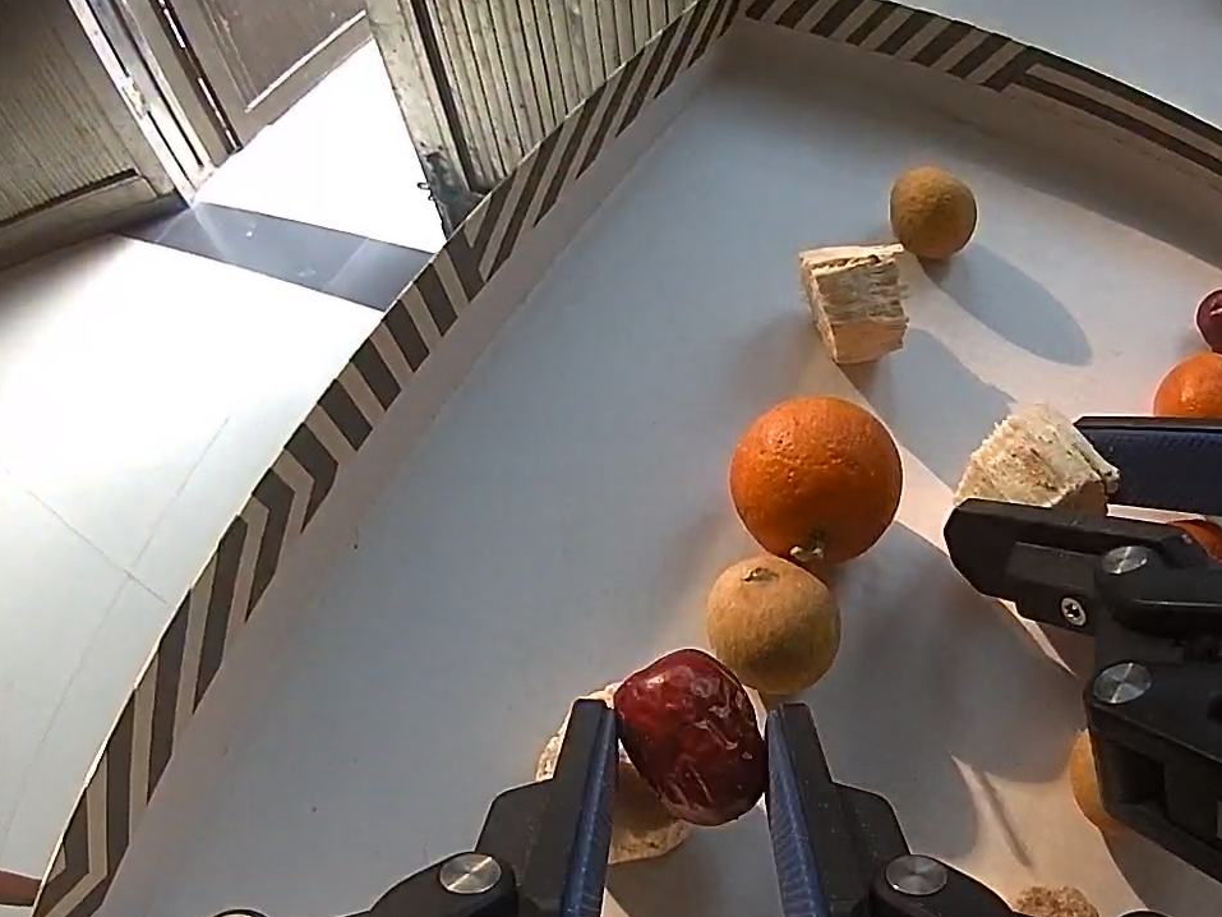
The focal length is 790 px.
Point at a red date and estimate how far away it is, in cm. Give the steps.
Pixel: (685, 714)
Edges: (651, 664), (740, 815)
Apparent size = √((740 - 651)² + (815 - 664)²) = 175 px
Real size ≈ 2.7 cm
Distance from the camera = focal length · real size / apparent size = 790 · 2.7 / 175 = 12.2 cm
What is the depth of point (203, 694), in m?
0.13
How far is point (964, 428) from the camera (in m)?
0.17
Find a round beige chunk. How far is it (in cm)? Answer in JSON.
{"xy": [642, 824], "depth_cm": 12.3}
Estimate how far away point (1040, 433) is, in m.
0.14
